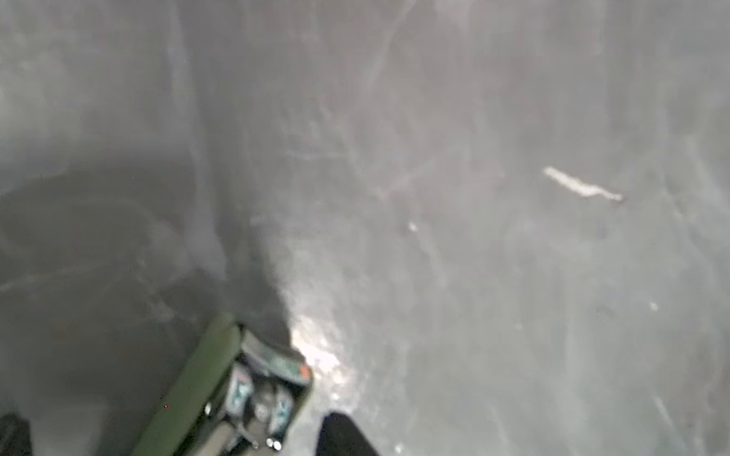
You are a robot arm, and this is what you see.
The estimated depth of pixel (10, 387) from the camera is 3.4 inches.
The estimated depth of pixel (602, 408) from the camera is 5.8 inches.
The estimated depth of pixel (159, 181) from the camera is 3.4 inches.
